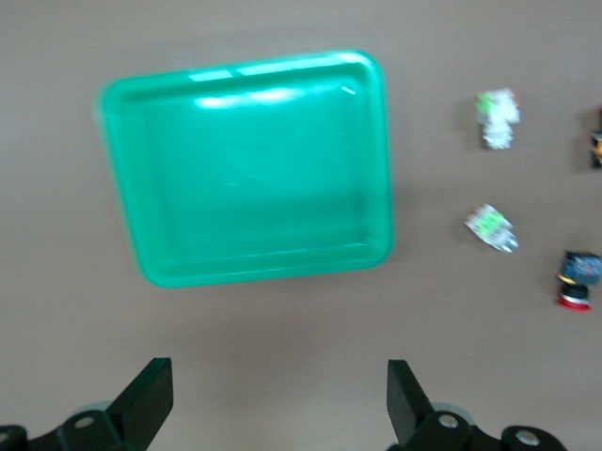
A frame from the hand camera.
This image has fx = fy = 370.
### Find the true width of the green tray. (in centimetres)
approximately 32.7 cm

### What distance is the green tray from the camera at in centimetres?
approximately 46.8 cm

